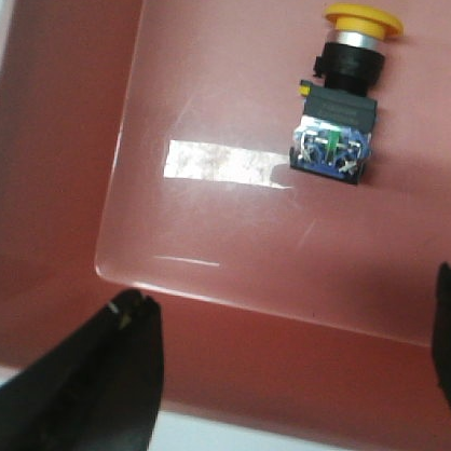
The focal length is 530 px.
Would the button at (341, 95) have to move leftward in the picture to reach its centre?
A: yes
B: no
-> A: yes
Going by the picture, should the button at (341, 95) be shifted left or right to make it less off-centre?
A: left
B: right
-> A: left
